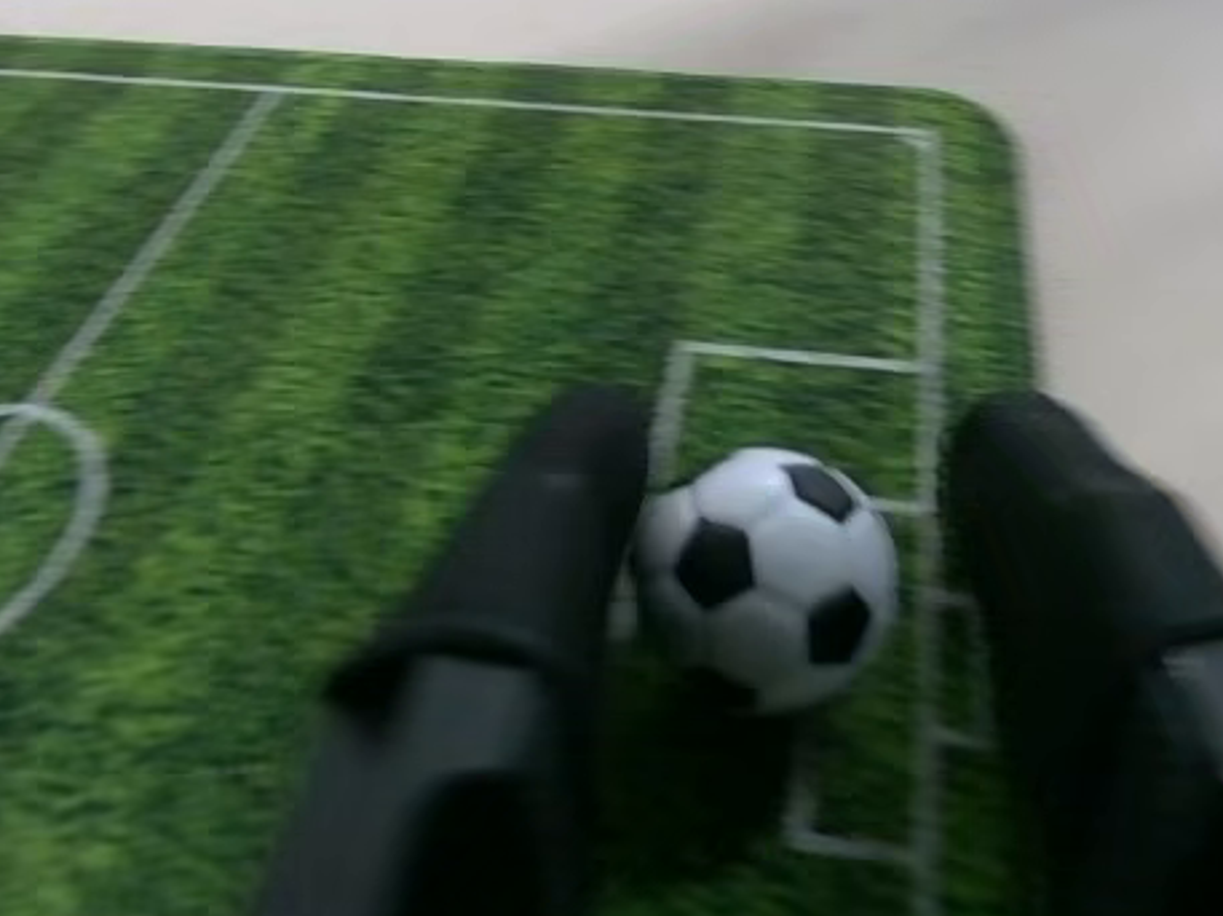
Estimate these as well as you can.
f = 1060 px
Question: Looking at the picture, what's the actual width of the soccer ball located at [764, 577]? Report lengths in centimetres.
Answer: Around 2.7 cm across.

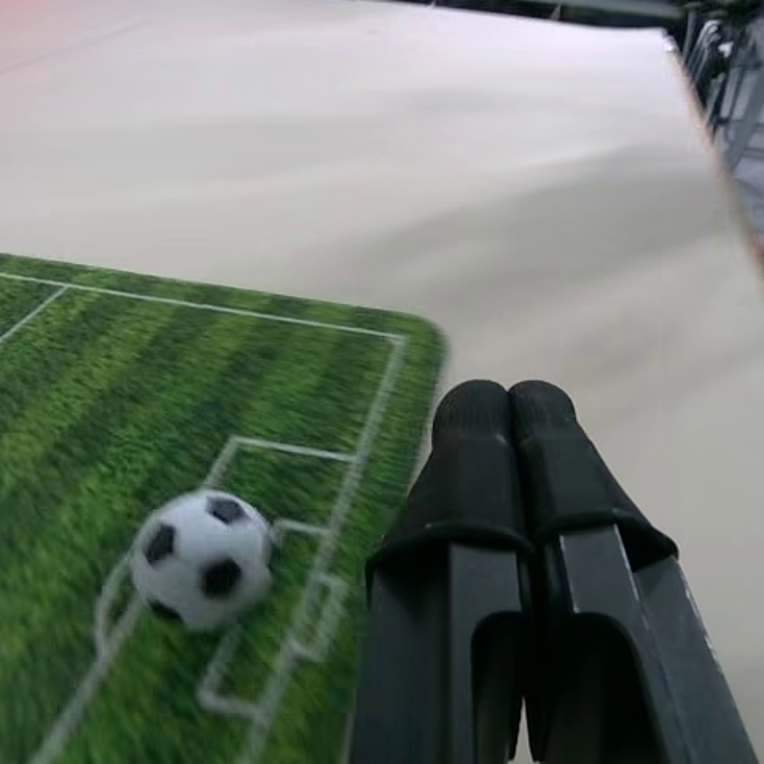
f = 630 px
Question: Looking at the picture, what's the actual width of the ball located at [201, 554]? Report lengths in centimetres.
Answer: Around 2.5 cm across.

